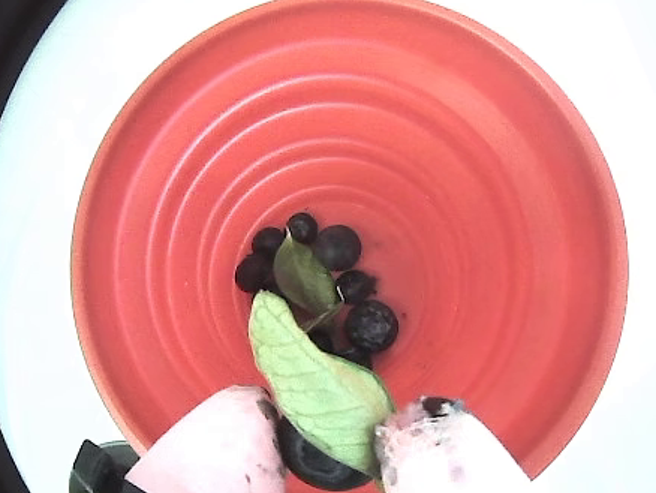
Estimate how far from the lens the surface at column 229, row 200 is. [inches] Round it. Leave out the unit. 8
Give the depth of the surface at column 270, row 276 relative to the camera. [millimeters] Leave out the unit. 192
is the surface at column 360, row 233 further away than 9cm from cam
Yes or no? Yes
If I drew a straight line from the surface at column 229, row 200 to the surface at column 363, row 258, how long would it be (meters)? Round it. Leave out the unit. 0.05
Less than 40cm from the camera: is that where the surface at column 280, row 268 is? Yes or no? Yes
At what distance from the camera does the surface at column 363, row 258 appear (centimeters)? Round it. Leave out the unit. 20
